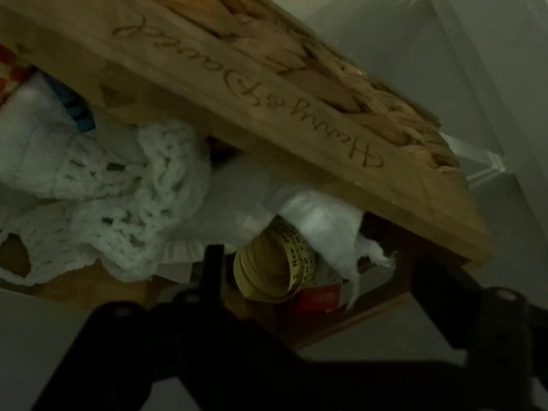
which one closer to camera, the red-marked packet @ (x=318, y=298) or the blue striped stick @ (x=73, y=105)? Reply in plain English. The blue striped stick is the nearer one.
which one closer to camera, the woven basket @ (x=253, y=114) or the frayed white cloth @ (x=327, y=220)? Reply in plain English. The woven basket is the nearer one.
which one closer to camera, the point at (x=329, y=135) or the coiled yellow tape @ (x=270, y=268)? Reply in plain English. The point at (x=329, y=135) is the nearer one.
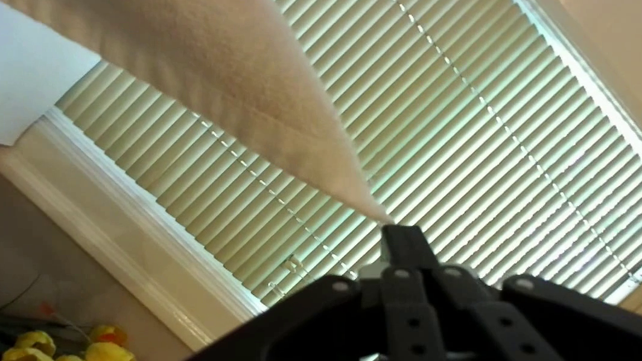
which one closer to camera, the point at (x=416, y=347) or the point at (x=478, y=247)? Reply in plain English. The point at (x=416, y=347) is the nearer one.
